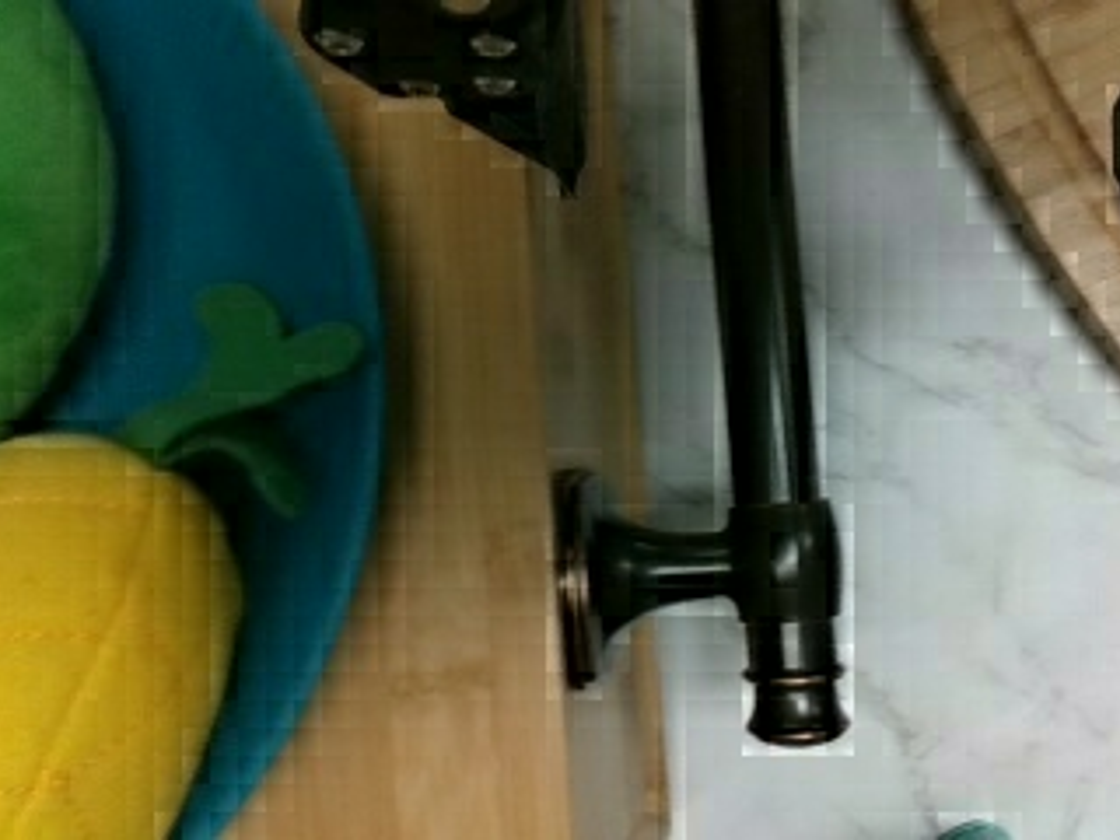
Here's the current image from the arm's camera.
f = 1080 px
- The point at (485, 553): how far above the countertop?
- Approximately 0.134 meters.
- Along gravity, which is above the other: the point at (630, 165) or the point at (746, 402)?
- The point at (746, 402).
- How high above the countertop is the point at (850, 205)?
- Approximately 0.000 meters.
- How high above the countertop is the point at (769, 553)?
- Approximately 0.095 meters.
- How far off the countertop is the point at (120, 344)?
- Approximately 0.141 meters.
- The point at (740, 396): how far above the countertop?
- Approximately 0.092 meters.
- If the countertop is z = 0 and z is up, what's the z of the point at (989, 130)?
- Approximately 0.020 meters.
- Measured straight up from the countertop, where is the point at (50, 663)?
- Approximately 0.200 meters.
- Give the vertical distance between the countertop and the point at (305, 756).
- Approximately 0.135 meters.
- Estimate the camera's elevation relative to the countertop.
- Approximately 0.350 meters.
